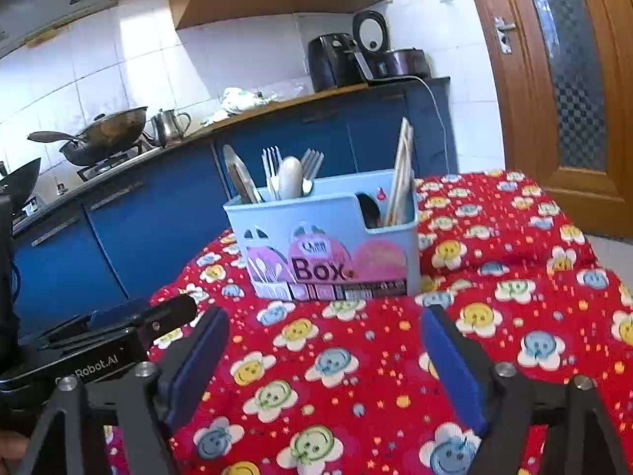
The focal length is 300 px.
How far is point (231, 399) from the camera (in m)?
0.21
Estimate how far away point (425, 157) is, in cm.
132.5
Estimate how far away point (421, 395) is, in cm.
17.0
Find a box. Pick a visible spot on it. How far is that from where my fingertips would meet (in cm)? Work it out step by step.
Where the fingertips would meet: pixel (325, 312), depth ~ 12.9 cm
Box: pixel (307, 248), depth ~ 28.0 cm
Ahead = object depth - fingertip depth = 28.0 - 12.9 = 15.1 cm
Right of the fingertips ~ -1.6 cm
Down from the fingertips ~ -1.9 cm
Total distance = sqrt(ahead**2 + right**2 + down**2) = sqrt(15.1**2 + (-1.6)**2 + (-1.9)**2) = 15.3 cm
